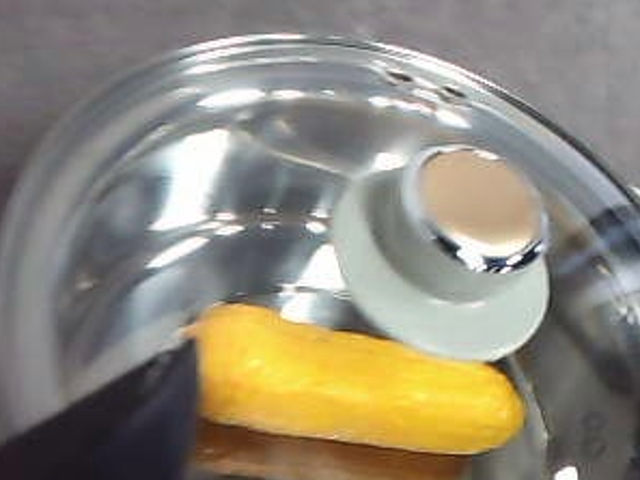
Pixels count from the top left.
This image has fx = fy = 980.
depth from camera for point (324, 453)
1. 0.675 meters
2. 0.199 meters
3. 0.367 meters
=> 3. 0.367 meters
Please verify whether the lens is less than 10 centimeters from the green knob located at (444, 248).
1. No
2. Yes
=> 1. No
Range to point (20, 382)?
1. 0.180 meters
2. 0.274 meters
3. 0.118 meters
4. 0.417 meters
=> 2. 0.274 meters
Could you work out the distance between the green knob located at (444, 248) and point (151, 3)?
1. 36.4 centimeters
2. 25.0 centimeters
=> 1. 36.4 centimeters
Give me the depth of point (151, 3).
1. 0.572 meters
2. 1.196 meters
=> 1. 0.572 meters
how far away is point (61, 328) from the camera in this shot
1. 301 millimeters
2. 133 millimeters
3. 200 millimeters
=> 1. 301 millimeters
